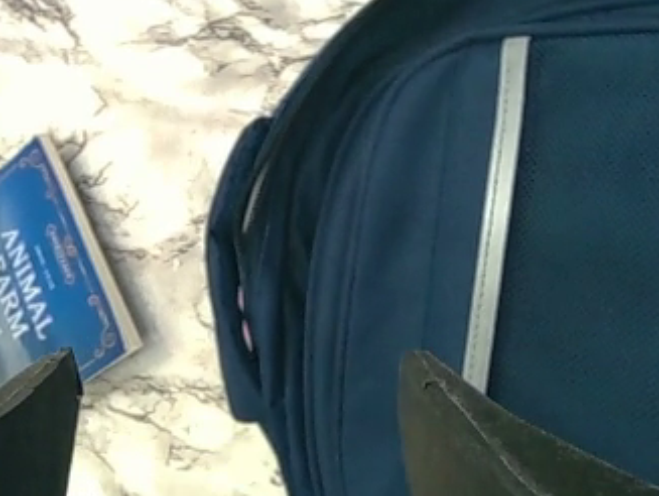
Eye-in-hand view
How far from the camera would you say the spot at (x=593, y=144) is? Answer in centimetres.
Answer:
approx. 29.2 centimetres
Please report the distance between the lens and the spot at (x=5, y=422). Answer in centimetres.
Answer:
approx. 10.4 centimetres
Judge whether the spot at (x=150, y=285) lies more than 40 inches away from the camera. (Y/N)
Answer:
N
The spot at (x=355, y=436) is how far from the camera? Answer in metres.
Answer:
approx. 0.331 metres
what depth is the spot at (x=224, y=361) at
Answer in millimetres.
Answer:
approx. 371 millimetres
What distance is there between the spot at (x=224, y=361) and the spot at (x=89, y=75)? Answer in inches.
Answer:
approx. 8.5 inches
